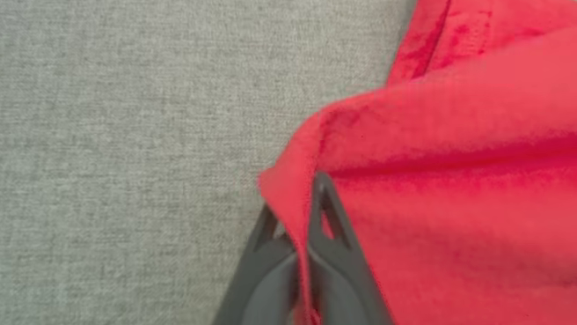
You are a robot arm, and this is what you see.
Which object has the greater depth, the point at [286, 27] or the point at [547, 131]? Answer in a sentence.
The point at [286, 27] is deeper.

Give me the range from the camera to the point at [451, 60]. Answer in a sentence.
That's 14.8cm.

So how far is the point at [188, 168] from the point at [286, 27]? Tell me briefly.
Approximately 7.2cm.

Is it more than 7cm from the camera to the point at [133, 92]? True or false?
true

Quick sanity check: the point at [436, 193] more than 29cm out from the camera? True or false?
false

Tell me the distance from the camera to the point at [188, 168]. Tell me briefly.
Estimated at 13.6cm.

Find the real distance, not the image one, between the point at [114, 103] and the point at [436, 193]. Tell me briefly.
Roughly 10.8cm in a straight line.

